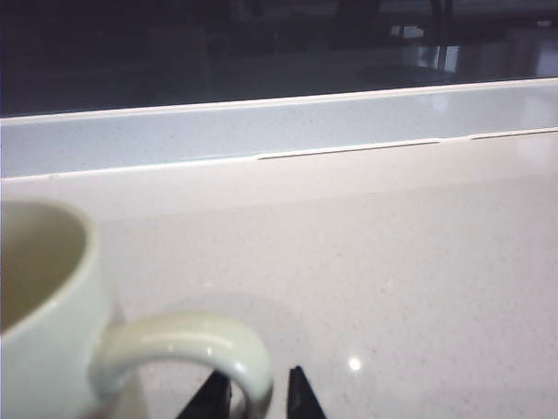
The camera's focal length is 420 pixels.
**how far left-right is the mug at 72,356 relative to the hand
Give it in centimeters. Roughly is fine.**
left 3 cm

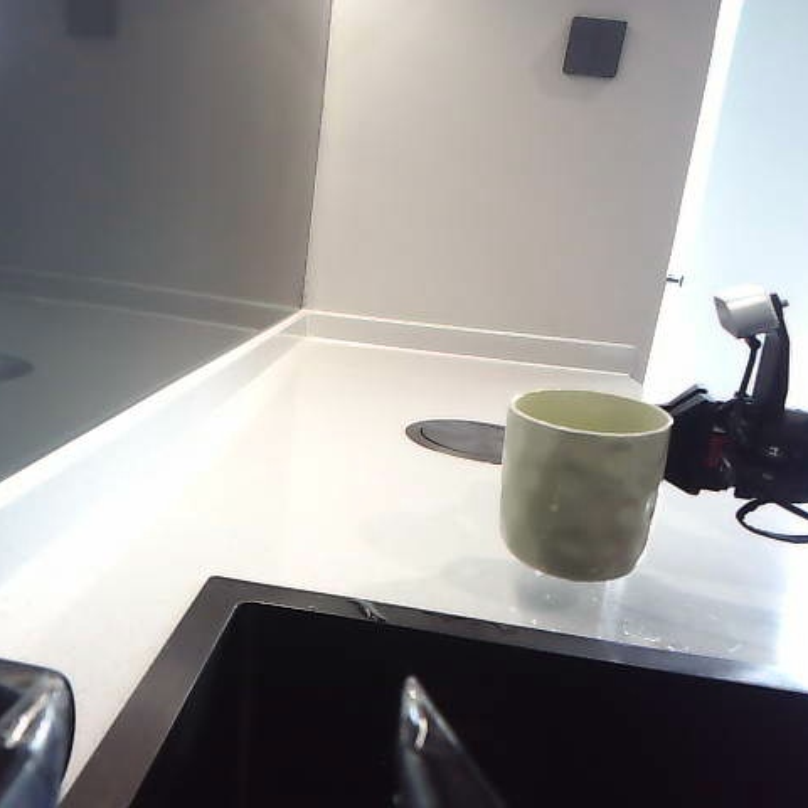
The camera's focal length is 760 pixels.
**how far left-right is the mug at 584,453 relative to the hand
Give it in centimeters. Roughly is fine.**
right 16 cm

